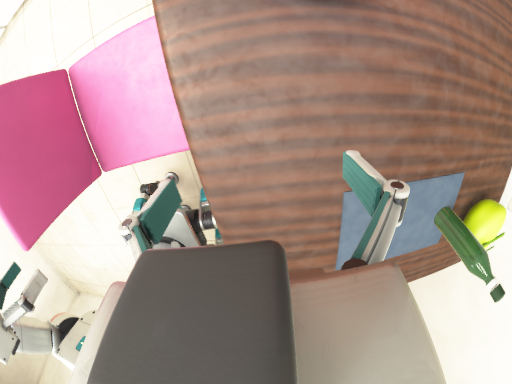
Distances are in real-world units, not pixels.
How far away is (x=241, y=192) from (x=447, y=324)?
1760 millimetres

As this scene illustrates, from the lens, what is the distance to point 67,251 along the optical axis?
6.288 ft

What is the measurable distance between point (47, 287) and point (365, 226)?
4.305 m

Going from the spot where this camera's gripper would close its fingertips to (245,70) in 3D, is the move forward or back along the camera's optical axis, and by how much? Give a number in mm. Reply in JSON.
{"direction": "forward", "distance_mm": 130}

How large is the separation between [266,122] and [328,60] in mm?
155

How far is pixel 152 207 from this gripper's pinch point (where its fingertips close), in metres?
0.086

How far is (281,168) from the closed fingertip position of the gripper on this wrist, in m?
0.233

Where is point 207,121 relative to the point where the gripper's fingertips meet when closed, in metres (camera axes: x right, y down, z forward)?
(-0.087, -0.112, 0.179)

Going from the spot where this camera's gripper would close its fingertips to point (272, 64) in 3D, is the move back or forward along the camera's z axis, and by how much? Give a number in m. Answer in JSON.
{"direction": "forward", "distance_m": 0.124}

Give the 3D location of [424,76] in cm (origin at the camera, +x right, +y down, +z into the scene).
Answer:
(33.3, -22.8, 27.4)

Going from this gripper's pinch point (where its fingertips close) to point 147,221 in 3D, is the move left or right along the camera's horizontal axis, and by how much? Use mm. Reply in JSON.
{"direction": "left", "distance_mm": 75}

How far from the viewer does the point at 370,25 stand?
0.790 feet

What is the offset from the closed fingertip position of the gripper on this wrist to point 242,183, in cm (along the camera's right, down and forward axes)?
(-2.8, -0.4, 24.5)

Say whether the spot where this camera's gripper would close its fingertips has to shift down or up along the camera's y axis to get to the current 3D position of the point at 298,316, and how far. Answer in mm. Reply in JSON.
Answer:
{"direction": "down", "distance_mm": 41}

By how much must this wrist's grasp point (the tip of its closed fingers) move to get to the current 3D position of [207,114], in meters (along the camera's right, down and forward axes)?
(-0.086, -0.123, 0.172)

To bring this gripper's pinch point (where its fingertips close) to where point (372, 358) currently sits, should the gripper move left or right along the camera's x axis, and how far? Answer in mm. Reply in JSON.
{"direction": "right", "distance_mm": 23}

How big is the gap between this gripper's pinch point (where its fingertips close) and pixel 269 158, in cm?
22.2

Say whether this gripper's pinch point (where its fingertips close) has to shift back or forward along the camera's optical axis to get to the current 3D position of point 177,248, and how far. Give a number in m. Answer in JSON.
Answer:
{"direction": "back", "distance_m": 0.133}

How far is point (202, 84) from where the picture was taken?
0.315 m

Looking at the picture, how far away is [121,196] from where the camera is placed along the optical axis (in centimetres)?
139.2
